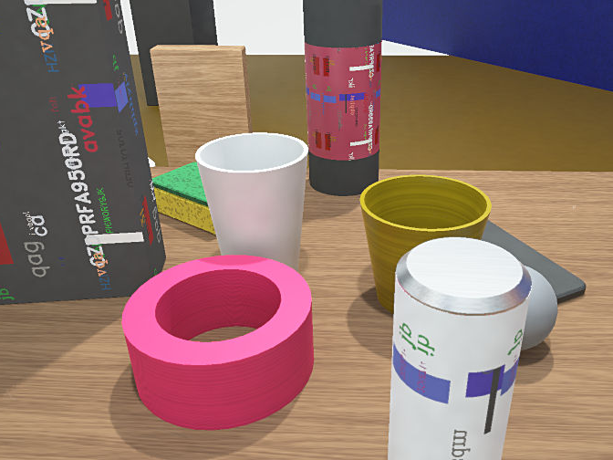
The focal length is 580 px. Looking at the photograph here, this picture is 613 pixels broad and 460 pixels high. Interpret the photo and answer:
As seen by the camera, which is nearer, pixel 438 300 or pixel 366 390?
pixel 438 300

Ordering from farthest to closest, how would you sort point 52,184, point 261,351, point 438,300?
point 52,184
point 261,351
point 438,300

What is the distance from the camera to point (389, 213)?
44.0 cm

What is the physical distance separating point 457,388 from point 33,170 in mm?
318

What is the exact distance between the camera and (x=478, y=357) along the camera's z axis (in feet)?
0.695

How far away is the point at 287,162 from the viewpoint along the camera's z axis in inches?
17.84

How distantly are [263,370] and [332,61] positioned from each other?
32.2cm

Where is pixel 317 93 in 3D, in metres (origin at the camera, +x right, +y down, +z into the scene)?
(0.011, -0.132, 0.559)

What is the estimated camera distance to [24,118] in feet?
1.259

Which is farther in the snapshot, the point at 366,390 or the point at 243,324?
the point at 243,324

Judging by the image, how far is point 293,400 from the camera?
1.141 feet

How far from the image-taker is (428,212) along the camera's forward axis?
0.444 metres

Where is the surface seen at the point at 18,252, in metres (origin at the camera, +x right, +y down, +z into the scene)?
(-0.206, 0.016, 0.430)

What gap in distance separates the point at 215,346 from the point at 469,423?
0.149 metres

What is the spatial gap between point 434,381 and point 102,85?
280 mm

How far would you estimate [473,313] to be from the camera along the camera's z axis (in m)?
0.202

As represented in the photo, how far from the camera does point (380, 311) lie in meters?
0.421
